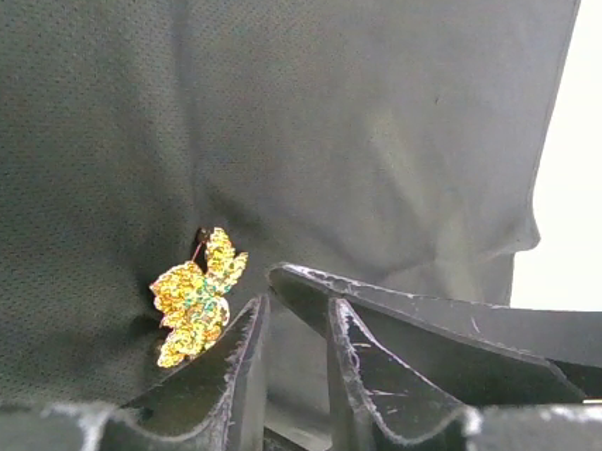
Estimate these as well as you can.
Point (92,250) lies at roughly 13.6cm from the camera.
The z-distance from the camera to the brooch @ (195,296) is 16.7cm.
Between point (601,48) and point (186,299), the lens is nearest to point (186,299).
For point (312,219) versus point (254,40), closer to the camera is point (254,40).
The distance between the lens and point (324,278) is 18.1cm.
Relative to the camera, point (234,109) sits at a depth of 16.4cm.
